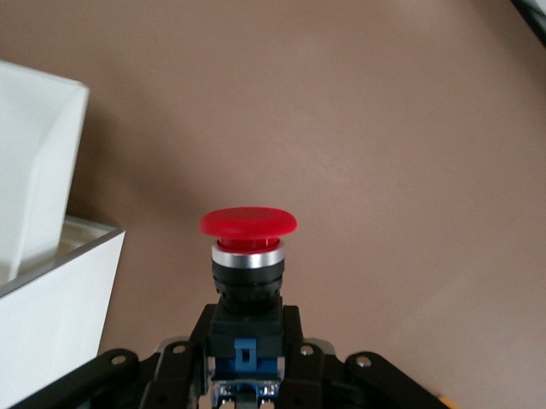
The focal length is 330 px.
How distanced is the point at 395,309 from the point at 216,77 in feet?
1.406

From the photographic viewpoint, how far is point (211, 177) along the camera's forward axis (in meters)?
0.463

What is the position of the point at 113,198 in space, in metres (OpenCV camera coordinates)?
(-0.226, -0.010, 0.461)

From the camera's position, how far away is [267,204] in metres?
0.472

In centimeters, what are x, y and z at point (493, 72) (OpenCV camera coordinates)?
(30.6, -18.7, 45.8)

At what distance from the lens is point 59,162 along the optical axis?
334mm

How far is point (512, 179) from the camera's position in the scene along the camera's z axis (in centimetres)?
48.2

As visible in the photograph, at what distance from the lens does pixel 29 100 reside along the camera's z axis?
304 mm

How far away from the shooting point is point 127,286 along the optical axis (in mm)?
480

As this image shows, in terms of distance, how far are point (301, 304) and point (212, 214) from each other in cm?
39.5

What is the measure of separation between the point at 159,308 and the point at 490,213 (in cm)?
51.2

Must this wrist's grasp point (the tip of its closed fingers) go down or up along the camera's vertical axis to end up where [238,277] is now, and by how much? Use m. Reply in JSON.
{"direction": "up", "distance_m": 0.033}

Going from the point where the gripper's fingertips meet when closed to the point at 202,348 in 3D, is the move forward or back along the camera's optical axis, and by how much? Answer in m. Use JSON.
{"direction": "back", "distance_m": 0.040}

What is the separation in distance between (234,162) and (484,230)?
385 mm

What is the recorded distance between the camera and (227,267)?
124 millimetres

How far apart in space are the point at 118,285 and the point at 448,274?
1.618 feet

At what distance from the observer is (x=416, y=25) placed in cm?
44.5

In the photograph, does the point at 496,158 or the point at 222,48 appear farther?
the point at 496,158

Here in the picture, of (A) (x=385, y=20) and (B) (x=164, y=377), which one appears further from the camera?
(A) (x=385, y=20)

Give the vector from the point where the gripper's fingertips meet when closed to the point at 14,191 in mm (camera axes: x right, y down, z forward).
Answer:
(-236, -74, 145)

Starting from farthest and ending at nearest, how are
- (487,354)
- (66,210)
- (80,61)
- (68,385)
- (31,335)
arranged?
(487,354) > (66,210) > (80,61) > (31,335) > (68,385)

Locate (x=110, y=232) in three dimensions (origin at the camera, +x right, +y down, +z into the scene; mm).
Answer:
(-224, 36, 447)

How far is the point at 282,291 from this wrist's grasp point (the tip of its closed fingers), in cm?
33.6

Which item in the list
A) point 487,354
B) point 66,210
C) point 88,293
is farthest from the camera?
point 487,354

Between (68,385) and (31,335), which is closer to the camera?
(68,385)

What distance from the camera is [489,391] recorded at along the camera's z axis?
20.96 inches

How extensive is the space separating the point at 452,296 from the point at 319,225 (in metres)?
0.239
